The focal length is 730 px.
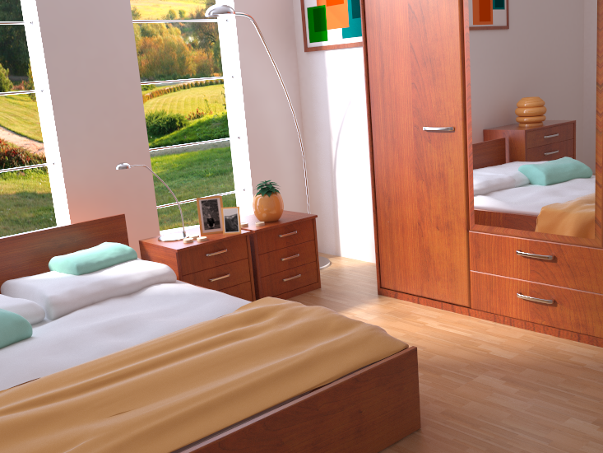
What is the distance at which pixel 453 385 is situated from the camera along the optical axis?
2770mm

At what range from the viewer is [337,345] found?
2.38 m

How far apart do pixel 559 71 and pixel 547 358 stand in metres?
1.16

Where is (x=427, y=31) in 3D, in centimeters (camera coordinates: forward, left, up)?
(337, -58, 90)

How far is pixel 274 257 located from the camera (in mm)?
3935

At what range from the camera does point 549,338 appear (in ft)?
10.3

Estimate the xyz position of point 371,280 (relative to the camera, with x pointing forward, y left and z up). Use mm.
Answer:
(4239, -409, -315)

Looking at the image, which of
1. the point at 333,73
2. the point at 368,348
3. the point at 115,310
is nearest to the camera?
the point at 368,348

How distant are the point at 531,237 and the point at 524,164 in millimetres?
323

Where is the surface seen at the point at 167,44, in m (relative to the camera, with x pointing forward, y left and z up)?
(6.13, 1.11, 1.51)

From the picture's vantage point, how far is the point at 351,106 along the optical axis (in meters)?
4.49

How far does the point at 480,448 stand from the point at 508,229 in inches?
48.1

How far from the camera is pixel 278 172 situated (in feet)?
15.7

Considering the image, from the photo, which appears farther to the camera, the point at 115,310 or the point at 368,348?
the point at 115,310

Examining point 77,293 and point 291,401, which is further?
point 77,293

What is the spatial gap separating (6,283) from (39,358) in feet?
3.08

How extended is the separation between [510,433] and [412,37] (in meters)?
1.92

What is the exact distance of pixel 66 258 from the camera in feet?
11.1

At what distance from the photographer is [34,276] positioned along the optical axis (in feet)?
11.1

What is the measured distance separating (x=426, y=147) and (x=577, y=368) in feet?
4.14

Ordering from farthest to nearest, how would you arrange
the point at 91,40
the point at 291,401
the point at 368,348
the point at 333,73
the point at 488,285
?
the point at 333,73 > the point at 91,40 > the point at 488,285 > the point at 368,348 > the point at 291,401

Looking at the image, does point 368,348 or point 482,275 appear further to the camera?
point 482,275

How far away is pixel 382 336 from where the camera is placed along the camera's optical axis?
2451 millimetres
